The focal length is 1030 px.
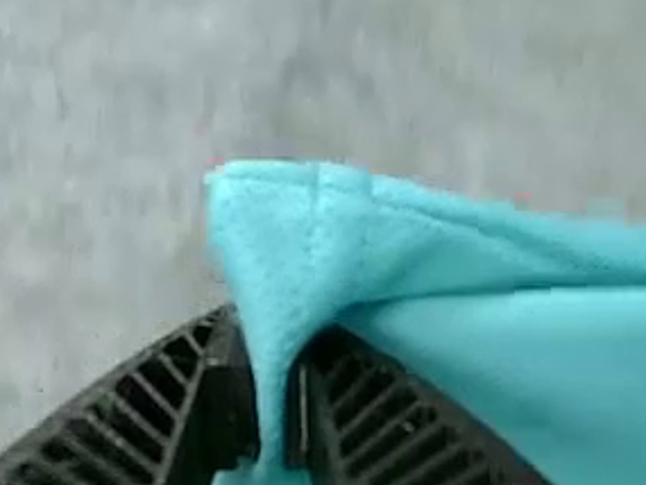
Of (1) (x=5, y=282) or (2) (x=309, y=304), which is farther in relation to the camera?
(1) (x=5, y=282)

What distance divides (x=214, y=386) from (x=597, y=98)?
0.536 feet

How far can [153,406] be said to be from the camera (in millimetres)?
113

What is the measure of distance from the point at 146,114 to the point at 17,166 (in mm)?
34

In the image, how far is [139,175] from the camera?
0.805 feet

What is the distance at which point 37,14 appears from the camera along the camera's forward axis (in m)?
0.27

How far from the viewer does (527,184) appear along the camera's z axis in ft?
0.80

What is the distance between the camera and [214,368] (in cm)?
11.9

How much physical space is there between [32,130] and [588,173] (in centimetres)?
13.5

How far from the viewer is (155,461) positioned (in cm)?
10.6

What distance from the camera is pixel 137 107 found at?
0.26m

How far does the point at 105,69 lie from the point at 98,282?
0.200ft

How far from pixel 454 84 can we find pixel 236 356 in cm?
15.0

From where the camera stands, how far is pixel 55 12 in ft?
0.89

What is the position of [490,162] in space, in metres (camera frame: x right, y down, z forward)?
(0.040, -0.019, 0.247)

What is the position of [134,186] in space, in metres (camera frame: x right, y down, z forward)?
(-0.045, -0.013, 0.244)

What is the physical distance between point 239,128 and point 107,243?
0.04 meters

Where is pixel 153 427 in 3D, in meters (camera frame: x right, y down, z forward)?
(-0.018, 0.020, 0.112)

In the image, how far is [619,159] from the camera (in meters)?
0.24

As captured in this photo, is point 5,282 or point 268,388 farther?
point 5,282
